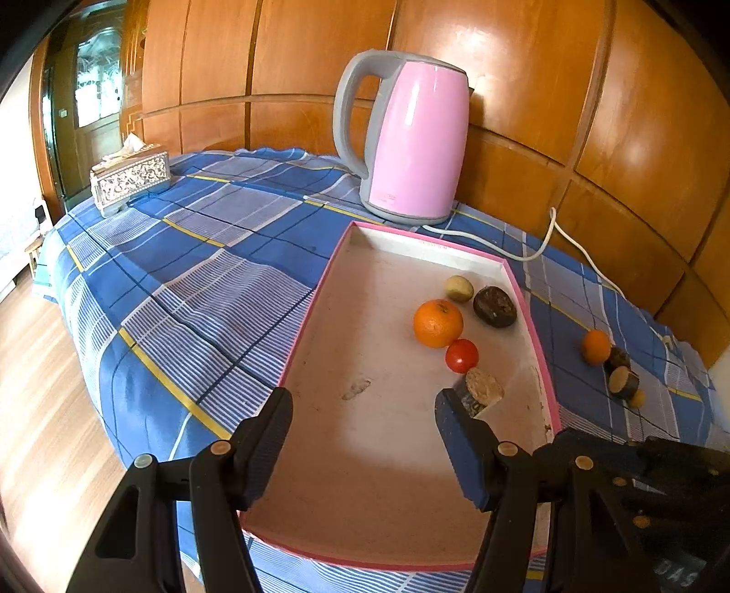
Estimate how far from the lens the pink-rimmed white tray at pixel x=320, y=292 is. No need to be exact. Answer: 22 cm
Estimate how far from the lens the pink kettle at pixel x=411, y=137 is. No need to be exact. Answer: 30 cm
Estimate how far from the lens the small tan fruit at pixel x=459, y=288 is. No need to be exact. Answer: 26 cm
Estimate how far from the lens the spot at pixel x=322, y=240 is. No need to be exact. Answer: 33 cm
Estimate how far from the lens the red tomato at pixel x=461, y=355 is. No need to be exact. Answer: 20 cm
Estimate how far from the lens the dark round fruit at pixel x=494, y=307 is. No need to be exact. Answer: 24 cm
